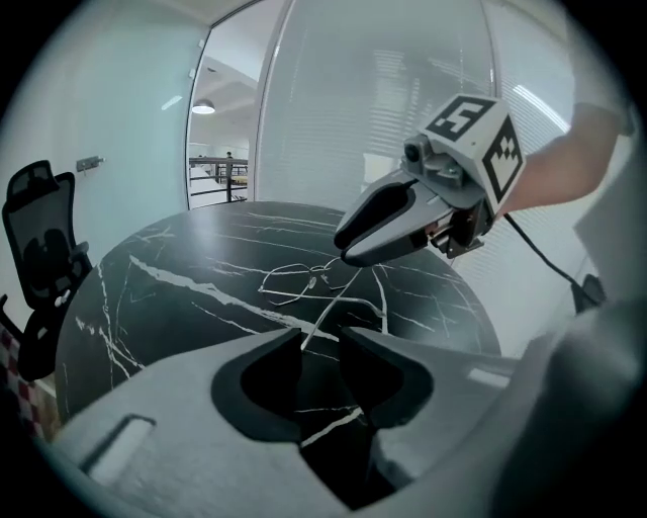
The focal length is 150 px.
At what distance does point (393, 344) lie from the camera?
69 millimetres

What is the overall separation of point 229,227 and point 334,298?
0.993 ft

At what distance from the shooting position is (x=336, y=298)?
19.0cm

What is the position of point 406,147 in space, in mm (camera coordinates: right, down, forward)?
(82, -104, 119)

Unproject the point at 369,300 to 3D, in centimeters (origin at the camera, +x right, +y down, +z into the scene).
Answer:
(6.3, 6.2, 19.5)

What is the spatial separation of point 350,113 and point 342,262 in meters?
0.69

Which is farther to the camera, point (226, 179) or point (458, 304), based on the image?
point (226, 179)

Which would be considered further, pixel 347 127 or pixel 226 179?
pixel 226 179

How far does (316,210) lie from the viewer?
1.897ft

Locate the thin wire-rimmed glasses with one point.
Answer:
(300, 280)

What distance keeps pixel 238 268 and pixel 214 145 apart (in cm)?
348.0

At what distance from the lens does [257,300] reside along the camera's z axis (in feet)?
0.54

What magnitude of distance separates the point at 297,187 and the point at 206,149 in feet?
10.23

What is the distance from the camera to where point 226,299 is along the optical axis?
0.16 meters

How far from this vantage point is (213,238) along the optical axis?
0.27m

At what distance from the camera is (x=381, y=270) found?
10.51 inches

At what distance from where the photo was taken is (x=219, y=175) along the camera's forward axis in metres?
1.64
